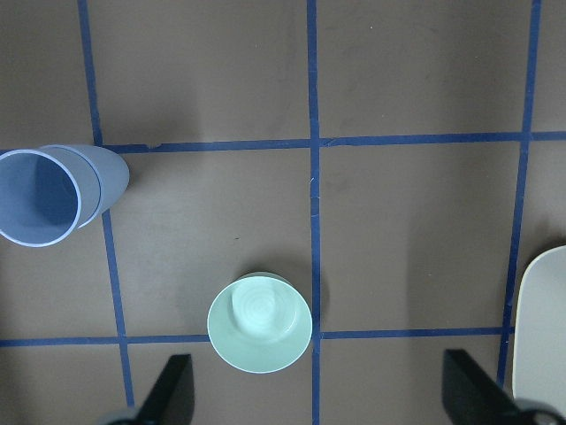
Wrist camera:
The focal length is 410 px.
[request] Taking depth into account, what's the distance between the point at x=162, y=204 and the point at x=529, y=308, in centimeters? Digits only.
[reply] 46.0
[request] What depth would a depth sensor at the camera report for the point at x=546, y=227, in centimeters? Digits only.
[reply] 48.3
[request] Which one is more distant from the lens: the point at x=263, y=212 or the point at x=451, y=383?
[reply] point at x=263, y=212
[request] camera to the point at x=447, y=88 distance pls
In centimeters, please. Digits only.
[reply] 44.8
[request] Give me the range from the camera to the point at x=363, y=216. In centimeters, please. Digits only.
[reply] 48.1
[request] What's the depth to the point at x=529, y=308, in centimeters? Digits only.
[reply] 50.1
[request] Estimate the true distance between the point at x=451, y=383 and the point at x=447, y=88. In centimeters, please. Digits only.
[reply] 38.4
